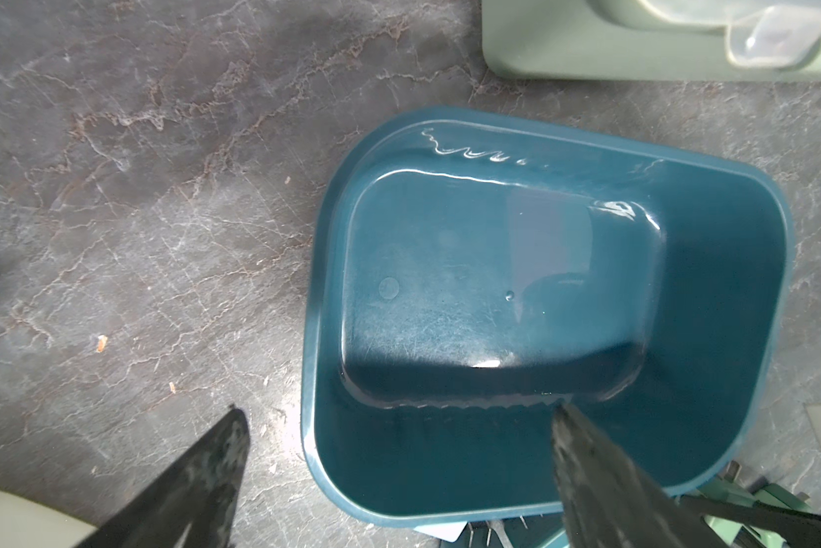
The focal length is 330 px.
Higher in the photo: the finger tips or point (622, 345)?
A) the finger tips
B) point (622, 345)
B

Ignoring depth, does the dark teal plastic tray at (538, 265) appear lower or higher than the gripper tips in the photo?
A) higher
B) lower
A

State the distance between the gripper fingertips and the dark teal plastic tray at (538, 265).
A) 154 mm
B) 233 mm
A

